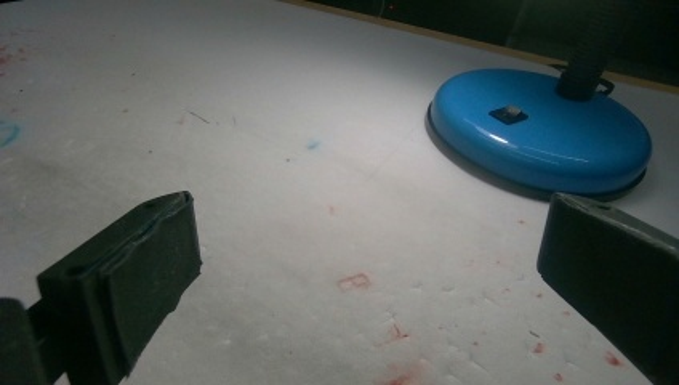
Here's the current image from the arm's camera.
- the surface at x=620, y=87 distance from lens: 33.4 cm
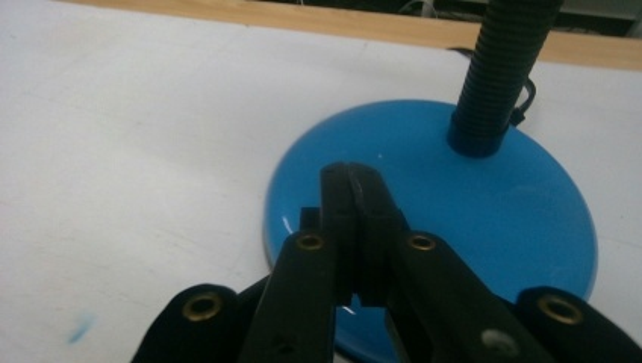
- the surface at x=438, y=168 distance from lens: 14.8 cm
